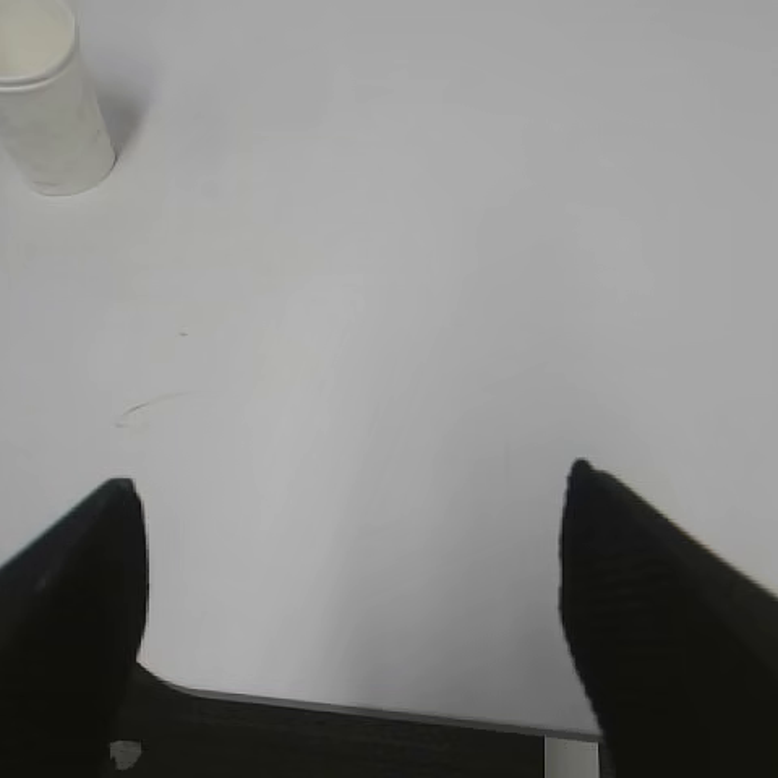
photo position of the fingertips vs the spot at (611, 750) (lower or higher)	higher
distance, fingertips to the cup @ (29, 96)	35 cm
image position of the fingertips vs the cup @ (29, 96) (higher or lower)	lower
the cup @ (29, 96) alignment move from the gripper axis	15 cm to the left / 3 cm up
